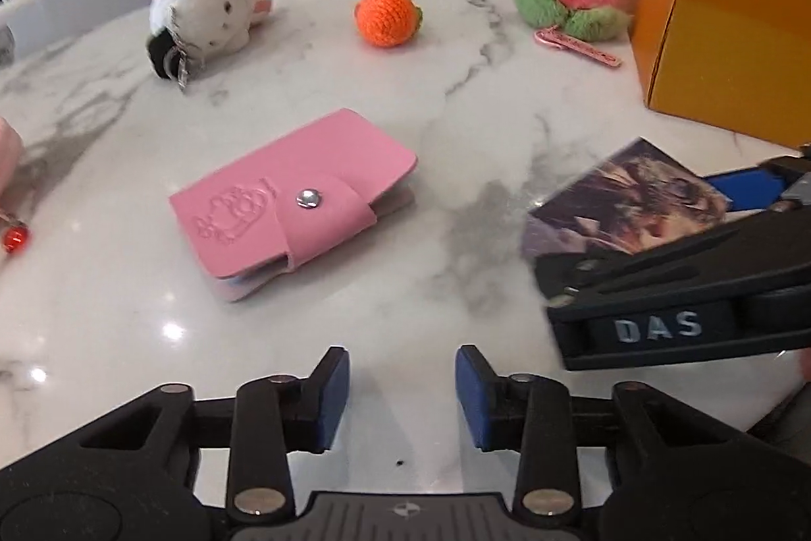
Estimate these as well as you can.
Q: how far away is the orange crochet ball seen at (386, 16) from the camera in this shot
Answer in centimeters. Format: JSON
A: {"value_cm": 30.3}
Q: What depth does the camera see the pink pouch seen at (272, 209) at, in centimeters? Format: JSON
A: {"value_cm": 19.5}
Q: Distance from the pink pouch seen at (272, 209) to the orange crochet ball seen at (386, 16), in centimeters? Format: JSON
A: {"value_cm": 17.9}
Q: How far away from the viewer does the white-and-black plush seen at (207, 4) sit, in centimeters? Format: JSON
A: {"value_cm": 28.3}
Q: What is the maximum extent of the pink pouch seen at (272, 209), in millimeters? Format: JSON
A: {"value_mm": 99}
